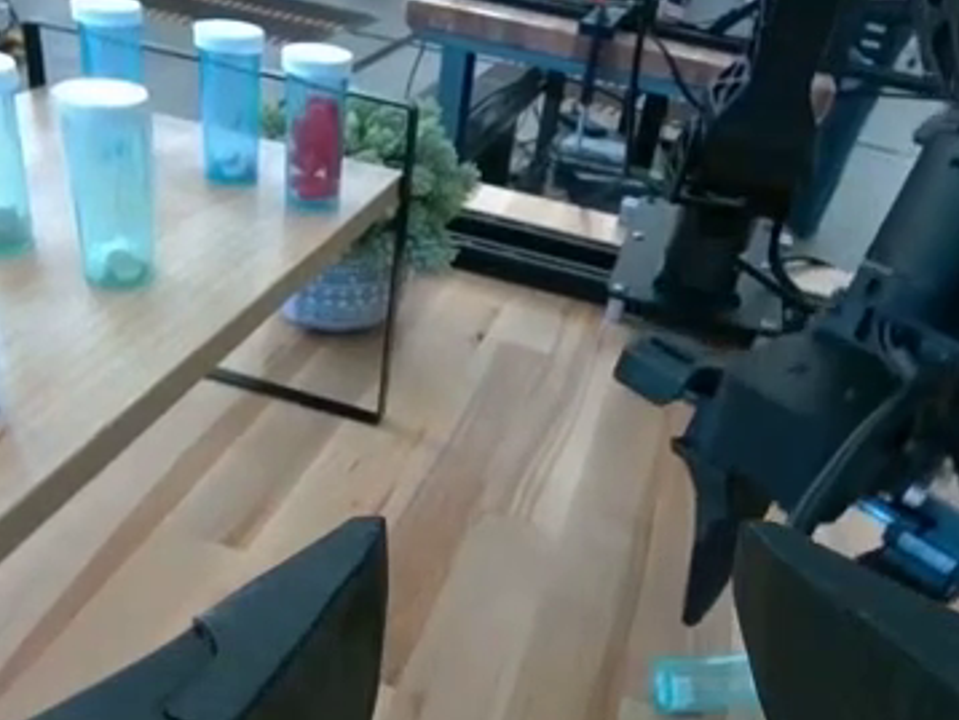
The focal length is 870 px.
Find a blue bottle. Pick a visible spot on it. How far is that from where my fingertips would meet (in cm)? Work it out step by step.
Where the fingertips would meet: pixel (579, 562), depth ~ 11.0 cm
Blue bottle: pixel (229, 41), depth ~ 34.5 cm
Forward = object depth - fingertip depth = 34.5 - 11.0 = 23.5 cm
Right of the fingertips ~ -11.8 cm
Down from the fingertips ~ -16.7 cm
Distance = sqrt(forward**2 + right**2 + down**2) = sqrt(23.5**2 + (-11.8)**2 + (-16.7)**2) = 31.2 cm
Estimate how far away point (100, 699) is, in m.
0.061
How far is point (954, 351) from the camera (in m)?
0.244
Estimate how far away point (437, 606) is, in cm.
38.8
